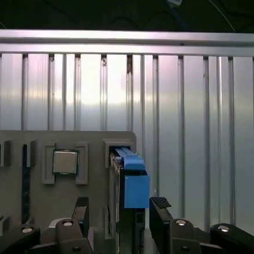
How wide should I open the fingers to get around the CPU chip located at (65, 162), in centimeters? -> 3.2
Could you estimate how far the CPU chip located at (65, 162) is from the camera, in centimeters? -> 32.2
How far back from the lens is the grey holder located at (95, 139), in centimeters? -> 33.6
